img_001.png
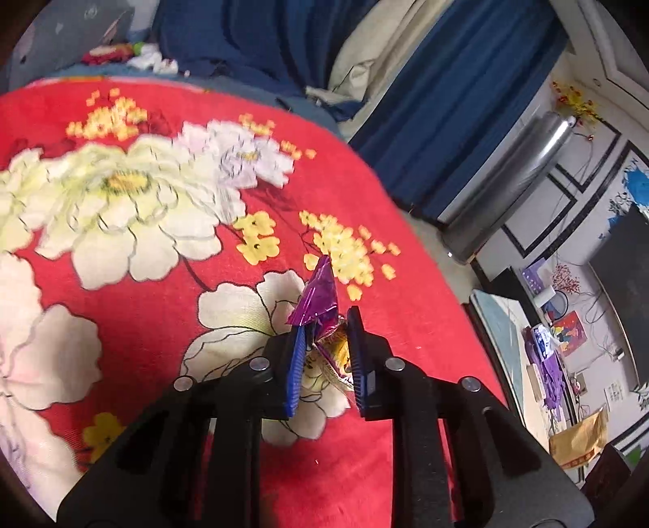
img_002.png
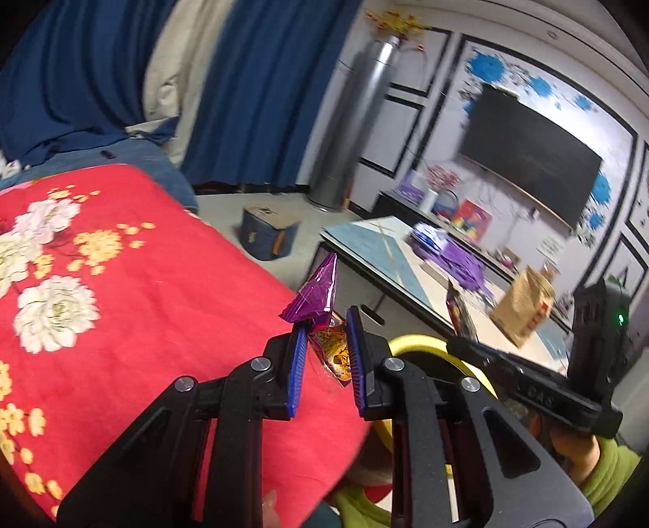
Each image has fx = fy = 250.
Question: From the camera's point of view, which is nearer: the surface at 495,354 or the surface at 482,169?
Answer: surface at 495,354

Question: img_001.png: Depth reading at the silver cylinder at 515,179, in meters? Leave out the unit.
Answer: 1.62

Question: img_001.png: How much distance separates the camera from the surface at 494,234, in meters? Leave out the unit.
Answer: 2.07

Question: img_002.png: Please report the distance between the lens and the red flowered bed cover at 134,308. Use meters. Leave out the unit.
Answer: 0.19

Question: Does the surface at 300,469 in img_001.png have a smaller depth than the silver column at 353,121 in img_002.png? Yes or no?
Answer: Yes.

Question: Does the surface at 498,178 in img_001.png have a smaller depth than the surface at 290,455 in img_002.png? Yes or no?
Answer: No.

